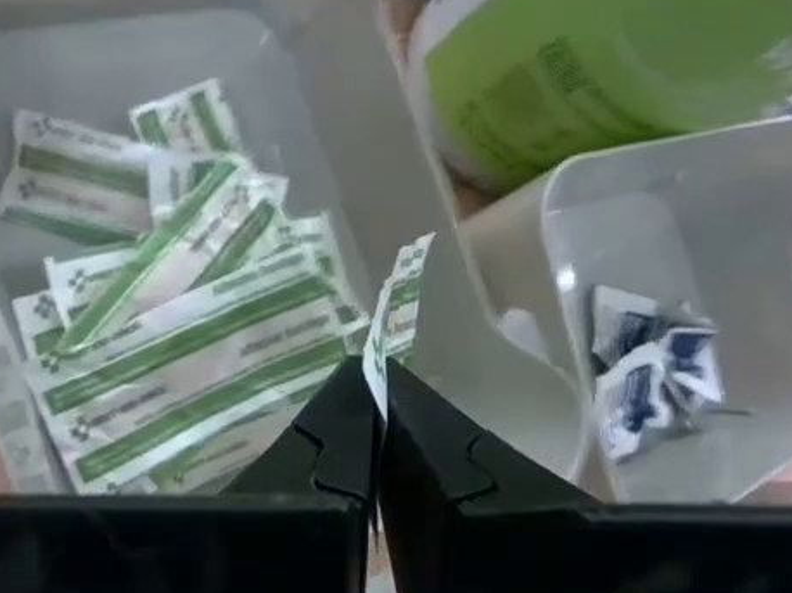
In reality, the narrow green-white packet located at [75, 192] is 4.2 centimetres wide.
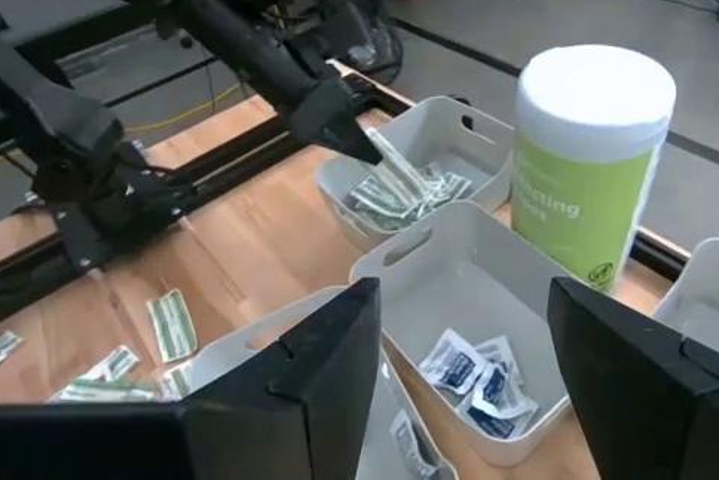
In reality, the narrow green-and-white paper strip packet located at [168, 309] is 3.4 centimetres wide.
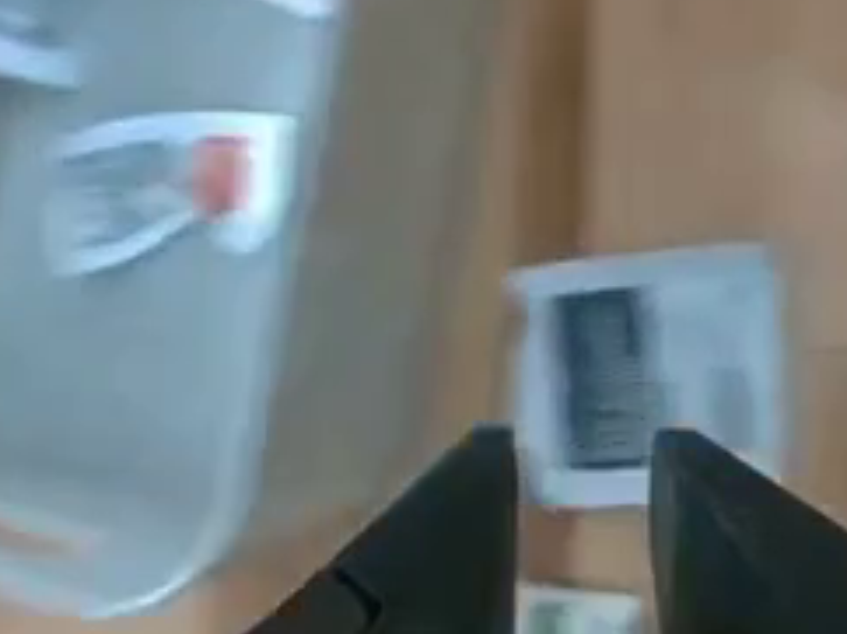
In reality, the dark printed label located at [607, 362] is 1.9 centimetres wide.
